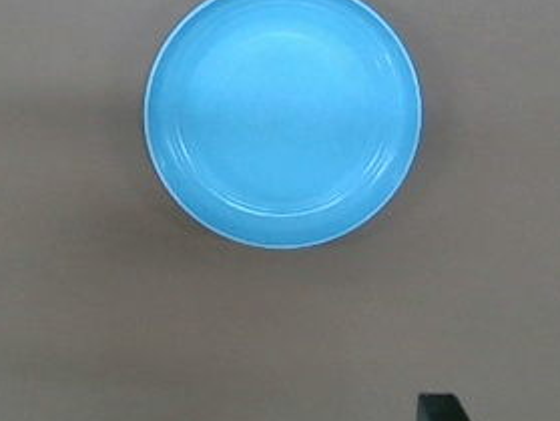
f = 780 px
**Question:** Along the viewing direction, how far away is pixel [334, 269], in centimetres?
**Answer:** 61 centimetres

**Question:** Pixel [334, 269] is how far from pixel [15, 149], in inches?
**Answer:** 10 inches

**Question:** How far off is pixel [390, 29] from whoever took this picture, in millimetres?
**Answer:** 532 millimetres

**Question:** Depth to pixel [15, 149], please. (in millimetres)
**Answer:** 569 millimetres

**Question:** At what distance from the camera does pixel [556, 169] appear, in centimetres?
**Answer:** 60 centimetres

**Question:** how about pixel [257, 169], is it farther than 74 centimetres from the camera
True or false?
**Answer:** false

